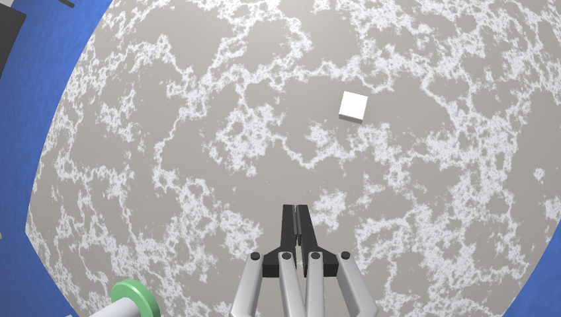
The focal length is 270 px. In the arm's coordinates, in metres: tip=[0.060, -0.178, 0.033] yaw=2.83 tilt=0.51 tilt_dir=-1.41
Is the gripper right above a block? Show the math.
Block: pixel (352, 107)
Going straight down, the gripper lands at: (313, 195)
Gap right in the picture ≈ 0.040 m
Gap up in the picture ≈ 0.088 m
Picture right, in the arm's axes = (cos(yaw), sin(yaw)) = (cos(2.83), sin(2.83)) = (-0.952, 0.307)
Picture up, in the arm's axes = (-sin(yaw), cos(yaw)) = (-0.307, -0.952)
Move = gap right × picture right + gap up × picture up = 0.040 × (-0.952, 0.307) + 0.088 × (-0.307, -0.952) = (-0.065, -0.071) m
Goal = tip + move = (0.060, -0.178) + (-0.065, -0.071) = (-0.005, -0.249) m
Distance to move = √((-0.065)² + (-0.071)²) = 0.096 m
Lined up (within 0.02 m)? 0.096 ≥ 0.02, so no
